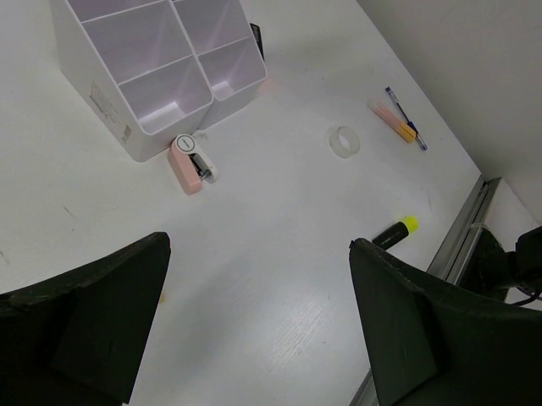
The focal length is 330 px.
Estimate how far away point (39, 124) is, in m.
0.343
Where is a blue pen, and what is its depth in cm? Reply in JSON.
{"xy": [420, 141], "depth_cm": 67.4}
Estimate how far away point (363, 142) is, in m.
0.590
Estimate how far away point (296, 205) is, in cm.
47.2
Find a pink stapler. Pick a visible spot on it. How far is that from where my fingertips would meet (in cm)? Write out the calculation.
Where the fingertips would meet: pixel (257, 243), depth ≈ 14.9 cm
Pink stapler: pixel (192, 167), depth ≈ 38.6 cm
Ahead = object depth - fingertip depth = 38.6 - 14.9 = 23.7 cm
Right of the fingertips ≈ -8.5 cm
Down from the fingertips ≈ -6.2 cm
Straight-line distance = √(ahead² + right² + down²) = √(23.7² + (-8.5)² + (-6.2)²) = 25.9 cm
